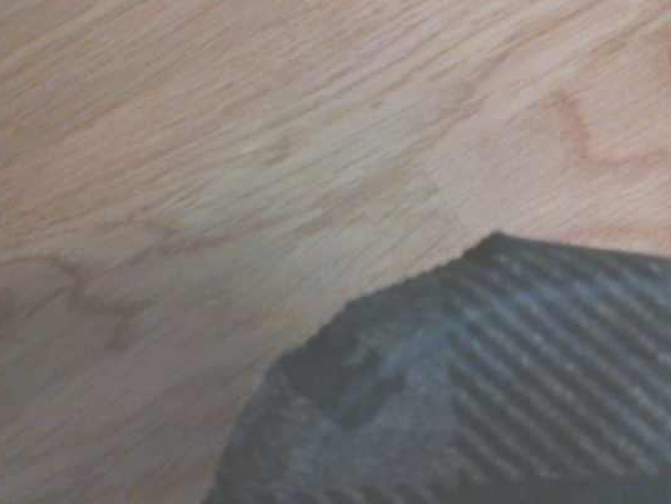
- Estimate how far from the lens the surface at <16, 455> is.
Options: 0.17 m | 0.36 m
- 0.17 m
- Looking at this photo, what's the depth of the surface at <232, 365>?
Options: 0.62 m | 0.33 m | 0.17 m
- 0.17 m
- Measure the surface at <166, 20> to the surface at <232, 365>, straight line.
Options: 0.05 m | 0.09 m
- 0.09 m
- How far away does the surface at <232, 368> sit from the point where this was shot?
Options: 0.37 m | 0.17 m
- 0.17 m
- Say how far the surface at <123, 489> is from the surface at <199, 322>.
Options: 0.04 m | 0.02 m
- 0.04 m
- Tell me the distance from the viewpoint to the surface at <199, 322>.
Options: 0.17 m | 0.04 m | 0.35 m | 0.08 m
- 0.17 m
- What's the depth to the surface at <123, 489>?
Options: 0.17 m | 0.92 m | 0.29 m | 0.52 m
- 0.17 m
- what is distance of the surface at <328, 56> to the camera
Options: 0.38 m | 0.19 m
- 0.19 m
